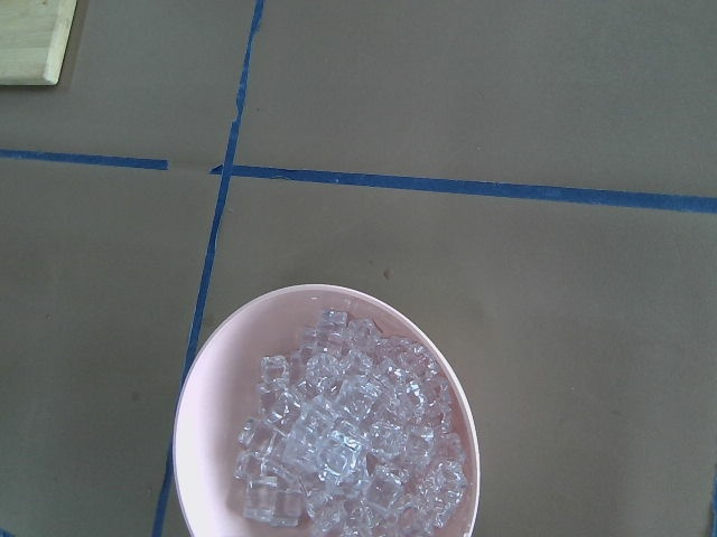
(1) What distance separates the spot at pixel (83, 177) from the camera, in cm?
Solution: 55.2
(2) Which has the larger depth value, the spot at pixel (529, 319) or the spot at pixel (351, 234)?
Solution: spot at pixel (351, 234)
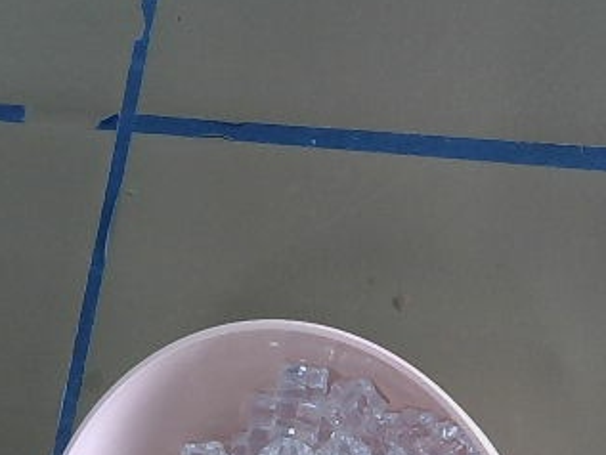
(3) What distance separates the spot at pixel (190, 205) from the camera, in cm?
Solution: 46.3
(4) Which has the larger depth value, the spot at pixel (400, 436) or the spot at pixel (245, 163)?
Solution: spot at pixel (245, 163)
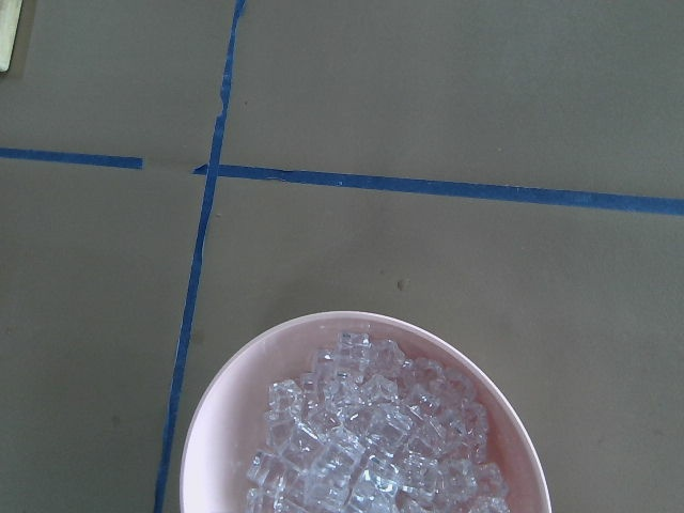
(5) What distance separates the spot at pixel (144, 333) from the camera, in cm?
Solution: 42.3
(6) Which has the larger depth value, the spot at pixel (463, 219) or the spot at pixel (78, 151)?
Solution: spot at pixel (78, 151)
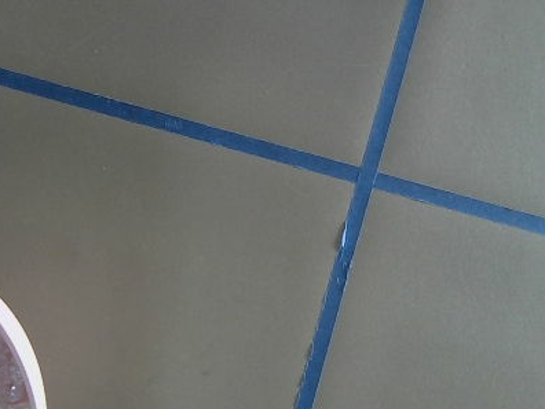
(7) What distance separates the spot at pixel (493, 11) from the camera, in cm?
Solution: 40.1
